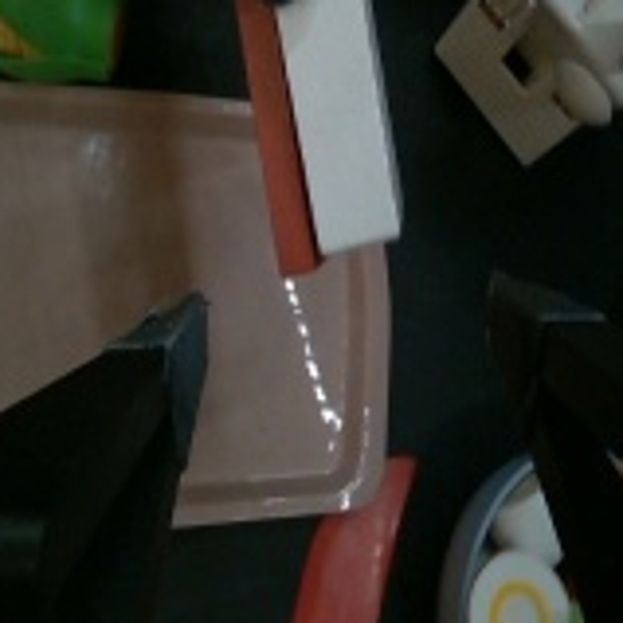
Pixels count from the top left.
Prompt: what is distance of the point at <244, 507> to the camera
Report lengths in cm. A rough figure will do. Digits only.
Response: 24

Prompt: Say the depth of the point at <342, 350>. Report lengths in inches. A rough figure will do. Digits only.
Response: 11

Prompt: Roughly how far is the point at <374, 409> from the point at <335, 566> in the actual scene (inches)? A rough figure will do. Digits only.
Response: 2

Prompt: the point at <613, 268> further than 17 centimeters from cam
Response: Yes

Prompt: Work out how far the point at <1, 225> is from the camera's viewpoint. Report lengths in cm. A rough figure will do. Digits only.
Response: 24

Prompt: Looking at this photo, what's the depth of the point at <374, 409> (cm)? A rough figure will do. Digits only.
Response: 27

